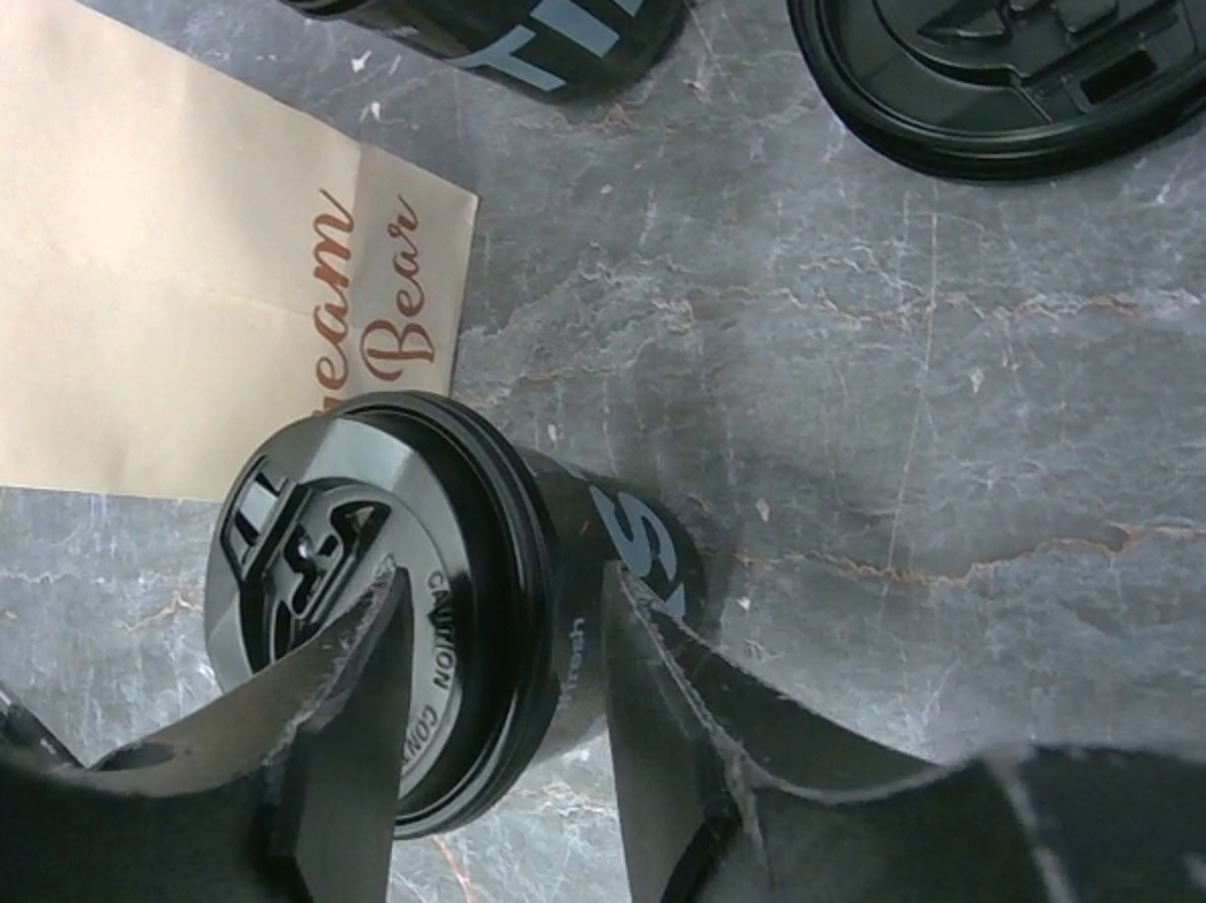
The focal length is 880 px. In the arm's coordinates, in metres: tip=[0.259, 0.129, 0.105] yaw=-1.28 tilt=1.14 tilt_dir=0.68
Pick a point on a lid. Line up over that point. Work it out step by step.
Lid: at (995, 90)
Spot straight below the gripper: (515, 588)
Offset right in the image ~ 0.066 m
Offset up in the image ~ 0.099 m
Image right, in the arm's axes = (cos(yaw), sin(yaw)) = (cos(-1.28), sin(-1.28)) = (0.287, -0.958)
Image up, in the arm's axes = (-sin(yaw), cos(yaw)) = (0.958, 0.287)
Move = offset right * image right + offset up * image up = 0.066 * (0.287, -0.958) + 0.099 * (0.958, 0.287) = (0.114, -0.035) m
Target = tip + move = (0.259, 0.129) + (0.114, -0.035) = (0.373, 0.094) m
Distance to move = sqrt(0.114**2 + (-0.035)**2) = 0.119 m
Lined up already (within 0.02 m)? 0.119 >= 0.02, so no
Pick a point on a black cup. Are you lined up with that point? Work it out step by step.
Black cup: at (390, 477)
Spot straight below the gripper: (515, 588)
Offset right in the image ~ -0.023 m
Offset up in the image ~ 0.020 m
Image right, in the arm's axes = (cos(yaw), sin(yaw)) = (cos(-1.28), sin(-1.28)) = (0.287, -0.958)
Image up, in the arm's axes = (-sin(yaw), cos(yaw)) = (0.958, 0.287)
Move = offset right * image right + offset up * image up = -0.023 * (0.287, -0.958) + 0.020 * (0.958, 0.287) = (0.013, 0.028) m
Target = tip + move = (0.259, 0.129) + (0.013, 0.028) = (0.272, 0.157) m
Distance to move = sqrt(0.013**2 + 0.028**2) = 0.031 m
Lined up (within 0.02 m)? 0.031 >= 0.02, so no
